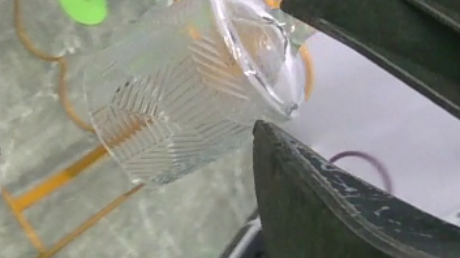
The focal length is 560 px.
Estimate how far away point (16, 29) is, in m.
0.688
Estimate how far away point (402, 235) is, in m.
0.076
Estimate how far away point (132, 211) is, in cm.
65.5
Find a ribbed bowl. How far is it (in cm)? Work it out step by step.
Pixel: (170, 100)
Edge pixels: (160, 7), (238, 146)
Apparent size = √((238 - 160)² + (146 - 7)²) = 159 px
Physical size ≈ 6.3 cm
Distance = focal length × physical size / apparent size = 560 × 6.3 / 159 = 22.2 cm
